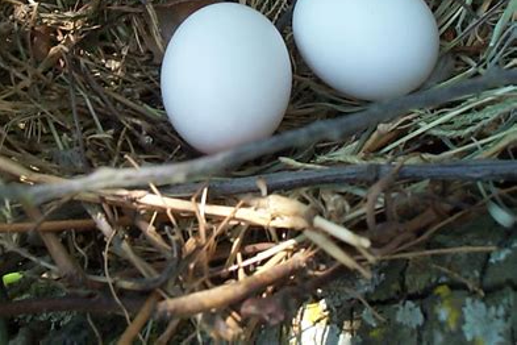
From this photo, how wide is the white egg seen at 225,77? A rough figure will do.
=> The white egg seen at 225,77: about 30 mm.
